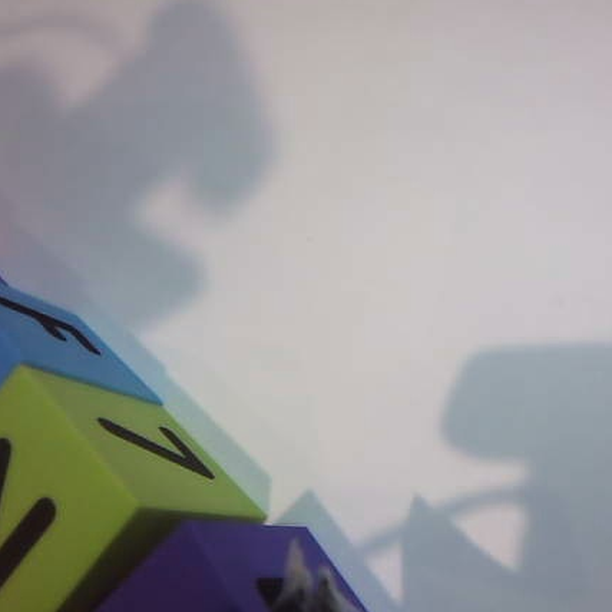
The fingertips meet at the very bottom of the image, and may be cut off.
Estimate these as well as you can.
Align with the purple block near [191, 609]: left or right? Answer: Easy: left.
